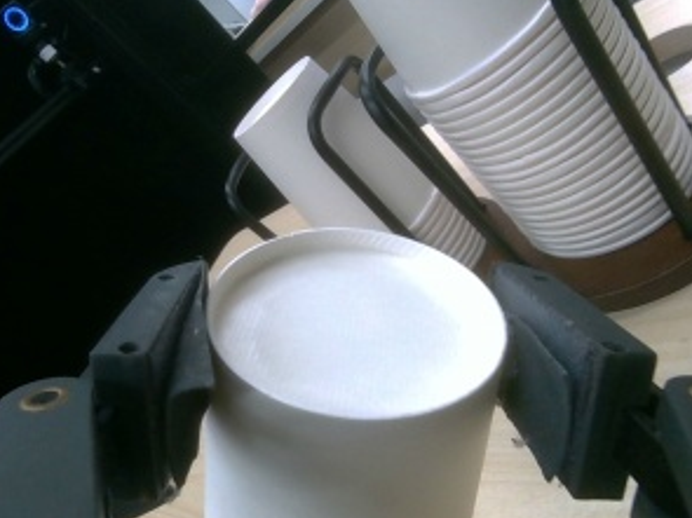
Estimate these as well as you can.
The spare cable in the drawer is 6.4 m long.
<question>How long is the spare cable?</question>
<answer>6.4 m</answer>
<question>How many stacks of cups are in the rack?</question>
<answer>two</answer>
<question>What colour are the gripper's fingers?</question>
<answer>black</answer>
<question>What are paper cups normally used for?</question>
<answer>holding drinks</answer>
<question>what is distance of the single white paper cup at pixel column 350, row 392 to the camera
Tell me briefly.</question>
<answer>Estimated at 0.076 m.</answer>
